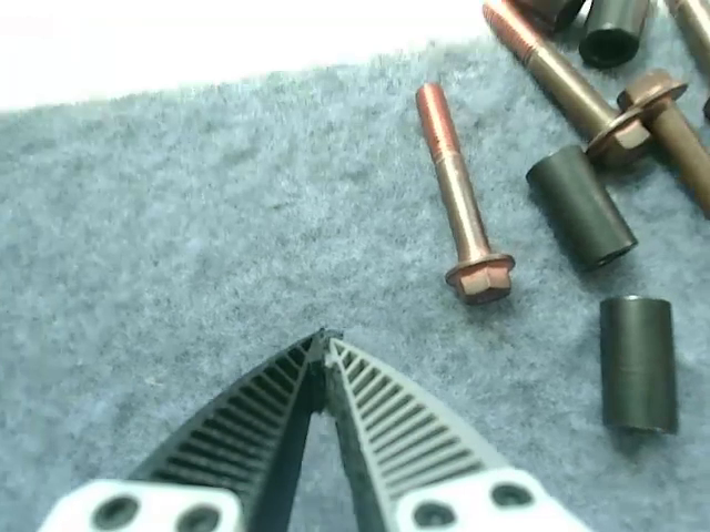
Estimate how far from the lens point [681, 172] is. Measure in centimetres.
approximately 14.6 cm
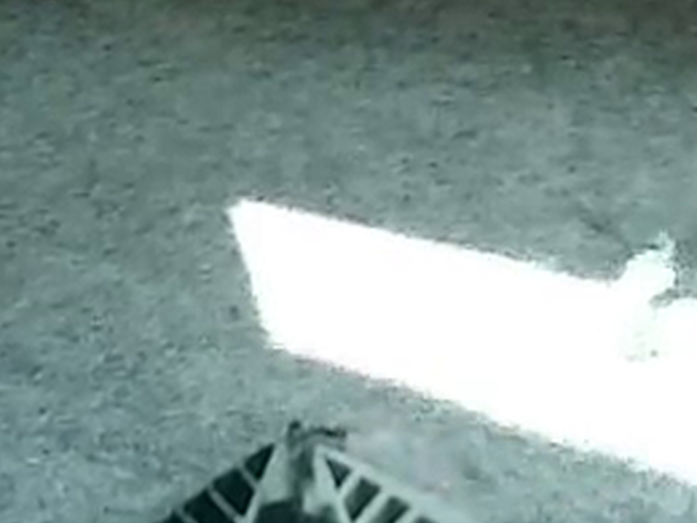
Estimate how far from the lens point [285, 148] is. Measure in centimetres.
approximately 35.2 cm
